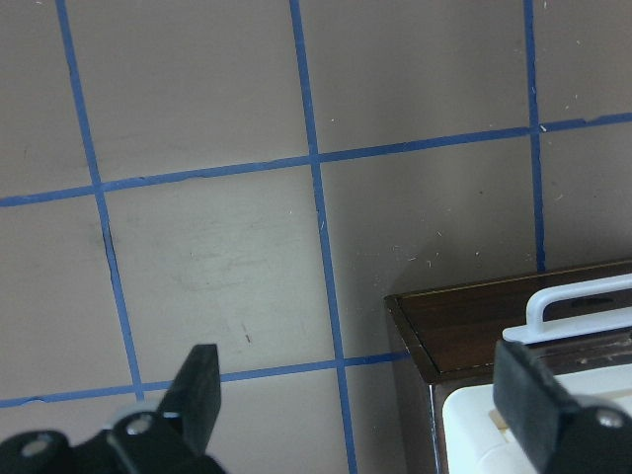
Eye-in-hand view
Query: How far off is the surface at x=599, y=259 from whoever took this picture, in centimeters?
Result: 52.0
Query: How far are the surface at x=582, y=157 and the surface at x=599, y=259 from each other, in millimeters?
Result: 117
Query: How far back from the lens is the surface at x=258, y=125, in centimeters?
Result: 49.4
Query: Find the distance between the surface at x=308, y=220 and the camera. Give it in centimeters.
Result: 51.0
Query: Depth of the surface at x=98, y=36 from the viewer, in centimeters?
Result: 47.8
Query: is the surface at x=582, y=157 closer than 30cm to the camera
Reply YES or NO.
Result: NO
